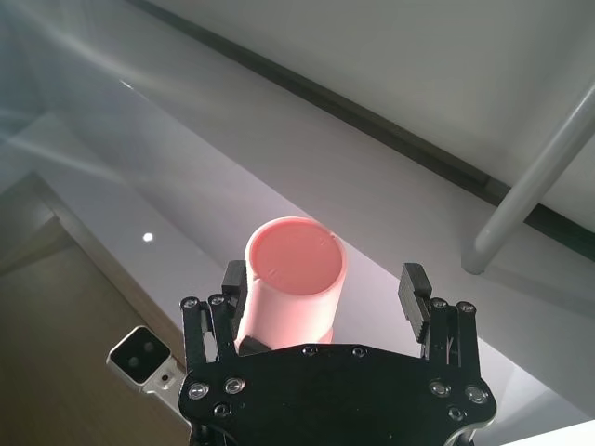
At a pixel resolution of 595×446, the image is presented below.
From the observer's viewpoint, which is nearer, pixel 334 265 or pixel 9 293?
pixel 334 265

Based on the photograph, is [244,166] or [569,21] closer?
[569,21]

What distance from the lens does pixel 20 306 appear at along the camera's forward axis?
1.242m

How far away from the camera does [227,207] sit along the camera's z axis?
1036 millimetres

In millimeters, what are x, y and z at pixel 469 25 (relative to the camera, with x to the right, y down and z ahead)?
(337, -401, 722)

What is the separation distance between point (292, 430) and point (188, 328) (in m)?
0.060

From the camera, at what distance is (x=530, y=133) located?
744 mm

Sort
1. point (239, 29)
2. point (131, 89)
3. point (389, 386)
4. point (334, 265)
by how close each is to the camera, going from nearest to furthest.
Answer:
point (389, 386)
point (334, 265)
point (131, 89)
point (239, 29)

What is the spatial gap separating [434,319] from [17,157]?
2.037 meters

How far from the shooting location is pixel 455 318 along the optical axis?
141 millimetres

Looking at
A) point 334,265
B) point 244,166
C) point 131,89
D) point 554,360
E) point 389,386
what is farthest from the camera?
point 131,89

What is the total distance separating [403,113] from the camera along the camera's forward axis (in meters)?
0.925

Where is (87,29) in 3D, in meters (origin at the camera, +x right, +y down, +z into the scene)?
(-0.770, -0.720, 1.319)

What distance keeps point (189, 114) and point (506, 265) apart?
872 mm

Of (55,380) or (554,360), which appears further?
(55,380)

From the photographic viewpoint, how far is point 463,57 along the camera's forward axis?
0.757m

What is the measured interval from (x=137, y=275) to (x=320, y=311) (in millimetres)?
1240

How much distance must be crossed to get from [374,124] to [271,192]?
411 millimetres

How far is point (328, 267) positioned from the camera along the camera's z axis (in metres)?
0.195

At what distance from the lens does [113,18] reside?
1410mm

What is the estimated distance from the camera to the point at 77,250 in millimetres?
1383

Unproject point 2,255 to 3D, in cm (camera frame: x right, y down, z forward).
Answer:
(-110.9, 10.4, 135.3)

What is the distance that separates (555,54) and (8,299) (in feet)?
5.523
